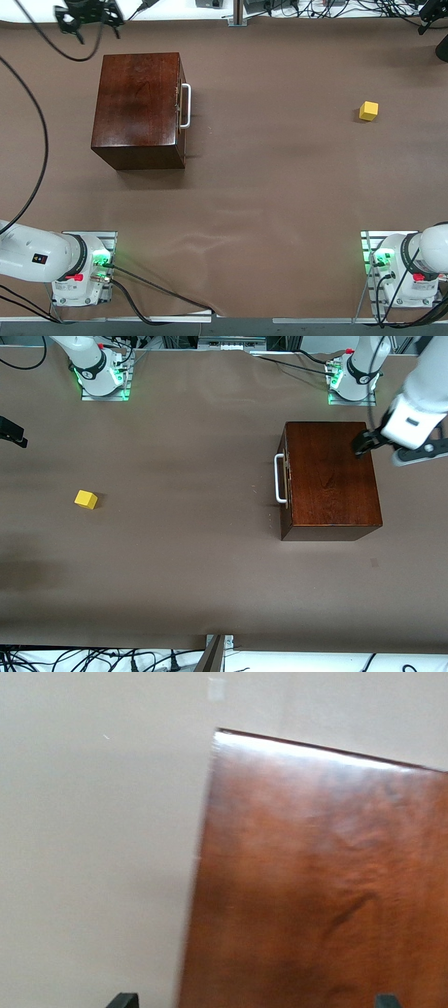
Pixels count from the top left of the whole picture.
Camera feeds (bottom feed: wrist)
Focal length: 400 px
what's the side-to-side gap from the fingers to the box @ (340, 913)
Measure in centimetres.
Right by 6.1 centimetres
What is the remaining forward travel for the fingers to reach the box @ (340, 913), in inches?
7.4 inches
